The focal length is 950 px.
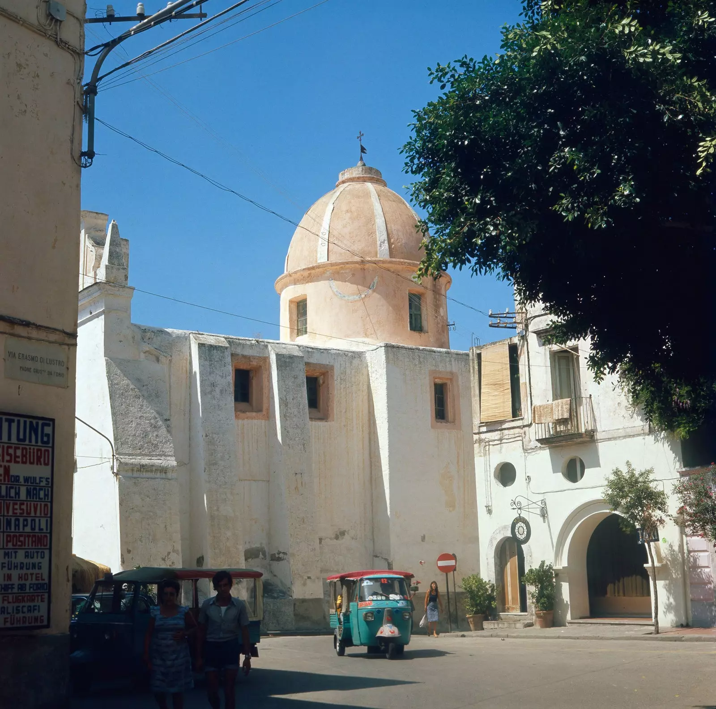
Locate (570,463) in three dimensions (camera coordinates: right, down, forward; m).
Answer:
(5.17, 2.67, 23.20)

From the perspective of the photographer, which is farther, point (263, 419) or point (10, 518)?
point (263, 419)

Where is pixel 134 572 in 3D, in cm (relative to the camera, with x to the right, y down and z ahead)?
(-330, 323, 1410)

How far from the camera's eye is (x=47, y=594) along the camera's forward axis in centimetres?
884

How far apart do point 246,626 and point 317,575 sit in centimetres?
1773

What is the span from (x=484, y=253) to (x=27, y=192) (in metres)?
5.11

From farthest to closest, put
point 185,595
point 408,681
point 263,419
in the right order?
point 263,419 → point 185,595 → point 408,681

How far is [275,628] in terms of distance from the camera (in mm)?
24531

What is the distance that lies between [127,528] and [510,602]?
33.3 ft

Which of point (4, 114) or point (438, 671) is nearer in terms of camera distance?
point (4, 114)

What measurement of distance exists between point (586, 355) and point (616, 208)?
12.9 meters

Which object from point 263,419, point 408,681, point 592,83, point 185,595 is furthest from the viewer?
point 263,419

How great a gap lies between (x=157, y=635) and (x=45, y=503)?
1799 millimetres

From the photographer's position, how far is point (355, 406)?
95.3ft

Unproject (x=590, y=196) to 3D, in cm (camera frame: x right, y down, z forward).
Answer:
(249, -170, 1021)

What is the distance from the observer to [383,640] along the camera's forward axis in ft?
53.4

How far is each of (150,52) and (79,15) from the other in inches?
63.5

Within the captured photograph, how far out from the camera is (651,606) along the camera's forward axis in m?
21.8

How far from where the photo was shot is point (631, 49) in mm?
10000

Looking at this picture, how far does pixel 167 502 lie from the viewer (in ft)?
78.1

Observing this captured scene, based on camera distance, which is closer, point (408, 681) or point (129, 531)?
point (408, 681)

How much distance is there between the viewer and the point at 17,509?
8.68 m

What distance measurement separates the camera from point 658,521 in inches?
808
